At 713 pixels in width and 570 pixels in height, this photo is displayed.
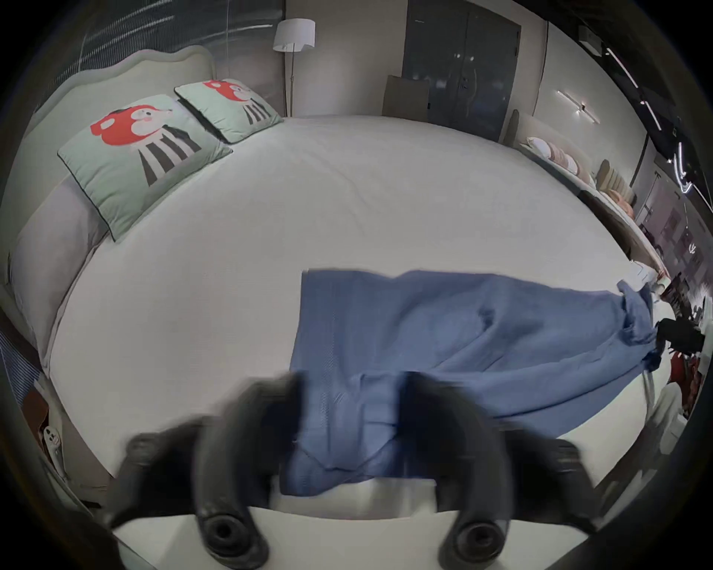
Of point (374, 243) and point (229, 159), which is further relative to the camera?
point (229, 159)

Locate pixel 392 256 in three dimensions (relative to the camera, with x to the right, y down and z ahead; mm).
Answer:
(35, -28, 208)

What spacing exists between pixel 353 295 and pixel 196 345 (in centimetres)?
14.5

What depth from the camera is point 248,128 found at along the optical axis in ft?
1.950

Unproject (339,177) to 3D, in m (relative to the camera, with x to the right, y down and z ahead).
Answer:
(-0.029, -0.180, 0.324)

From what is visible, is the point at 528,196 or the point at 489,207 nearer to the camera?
the point at 489,207

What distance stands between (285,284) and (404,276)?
0.109 meters

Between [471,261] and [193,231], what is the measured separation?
0.361 meters

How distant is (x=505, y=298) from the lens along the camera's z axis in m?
0.176

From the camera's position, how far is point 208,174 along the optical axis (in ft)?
1.210

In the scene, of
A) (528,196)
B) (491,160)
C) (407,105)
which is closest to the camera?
(528,196)

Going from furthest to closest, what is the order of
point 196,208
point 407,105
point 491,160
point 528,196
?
1. point 407,105
2. point 491,160
3. point 528,196
4. point 196,208

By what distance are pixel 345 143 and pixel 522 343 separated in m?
0.565

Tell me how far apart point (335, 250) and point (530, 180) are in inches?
29.21

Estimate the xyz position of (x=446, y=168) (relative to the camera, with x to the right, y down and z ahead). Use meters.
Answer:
(0.199, -0.258, 0.396)

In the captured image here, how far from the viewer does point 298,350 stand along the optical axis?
0.471 feet

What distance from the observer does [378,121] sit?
0.802 m

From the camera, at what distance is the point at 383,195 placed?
0.946ft

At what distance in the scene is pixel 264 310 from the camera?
16.6 cm

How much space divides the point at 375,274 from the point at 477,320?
0.338 ft

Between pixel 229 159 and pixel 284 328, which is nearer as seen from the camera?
pixel 284 328

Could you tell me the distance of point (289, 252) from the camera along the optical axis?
8.17 inches

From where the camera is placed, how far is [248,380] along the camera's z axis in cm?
13.0
